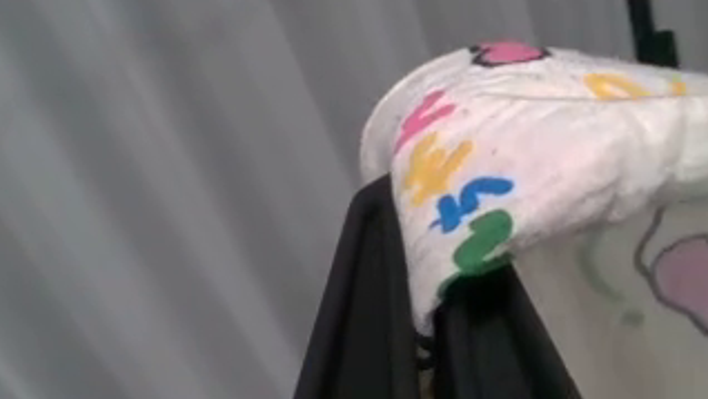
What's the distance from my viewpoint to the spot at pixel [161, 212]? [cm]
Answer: The depth is 124.5 centimeters.
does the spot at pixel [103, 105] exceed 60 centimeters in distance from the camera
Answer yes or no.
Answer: yes
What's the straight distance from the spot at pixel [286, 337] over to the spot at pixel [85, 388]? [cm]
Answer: Close to 38.3 centimeters.
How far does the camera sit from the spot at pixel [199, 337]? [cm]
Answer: 135.4 centimeters or so.
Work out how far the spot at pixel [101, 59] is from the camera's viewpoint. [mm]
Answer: I'd say 1124 millimeters.
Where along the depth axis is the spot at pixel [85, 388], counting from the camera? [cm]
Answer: About 132.7 centimeters from the camera.
